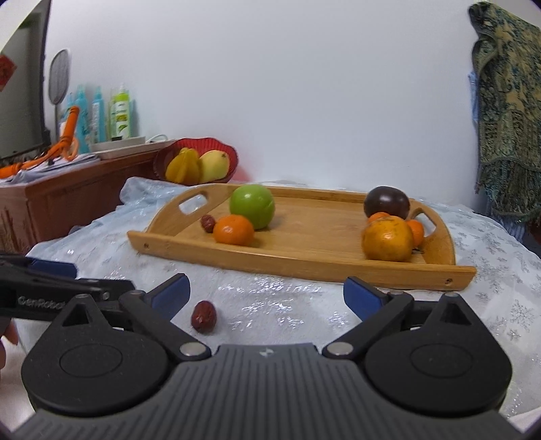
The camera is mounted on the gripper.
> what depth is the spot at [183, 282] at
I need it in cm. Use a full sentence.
The spot at [183, 282] appears at a camera distance of 12.4 centimetres.
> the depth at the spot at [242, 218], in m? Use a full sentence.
The range from the camera to the spot at [242, 218] is 0.264 metres.
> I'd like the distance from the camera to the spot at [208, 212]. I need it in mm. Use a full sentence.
The spot at [208, 212] has a depth from the camera of 389 millimetres.
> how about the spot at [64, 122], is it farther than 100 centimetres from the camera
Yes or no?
No
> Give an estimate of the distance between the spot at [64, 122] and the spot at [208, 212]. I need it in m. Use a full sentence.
A straight line from the spot at [64, 122] to the spot at [208, 212] would be 0.605 metres long.
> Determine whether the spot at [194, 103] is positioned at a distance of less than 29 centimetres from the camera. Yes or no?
No
